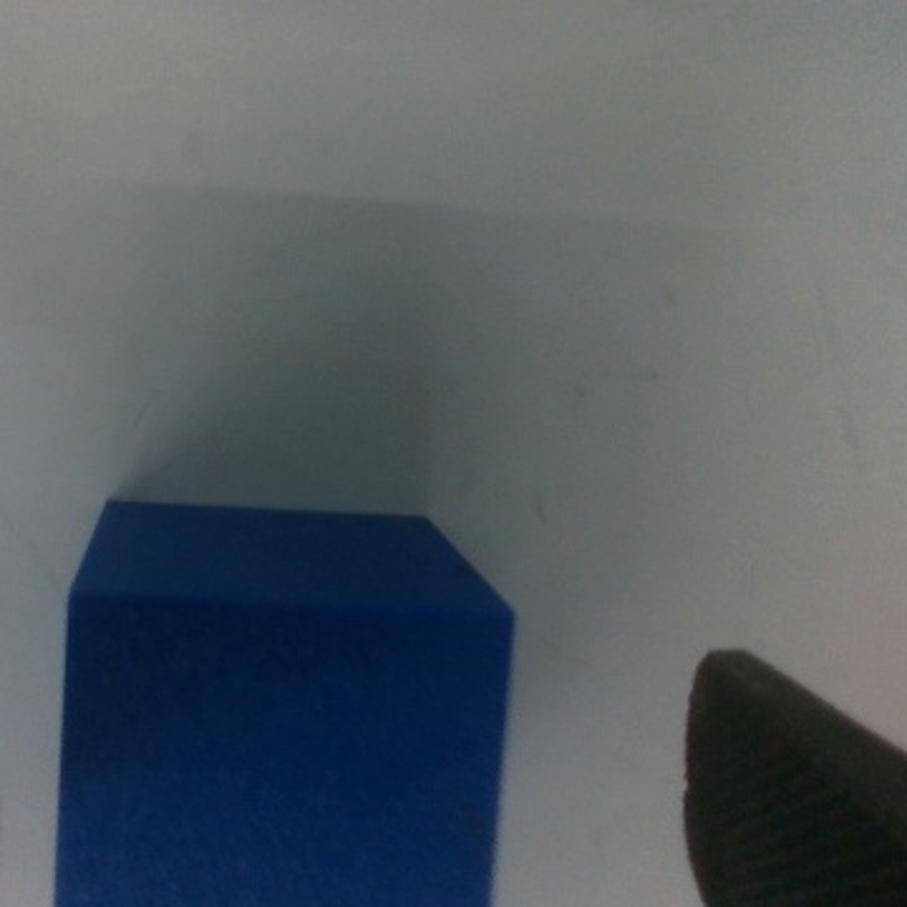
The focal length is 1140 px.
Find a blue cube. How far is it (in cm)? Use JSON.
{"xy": [288, 638], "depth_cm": 12.1}
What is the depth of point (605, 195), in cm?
16.5
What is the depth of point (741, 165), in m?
0.17
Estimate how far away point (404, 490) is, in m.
0.17
